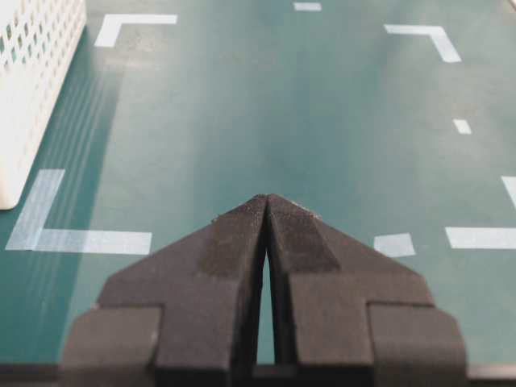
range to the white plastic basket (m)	0.386
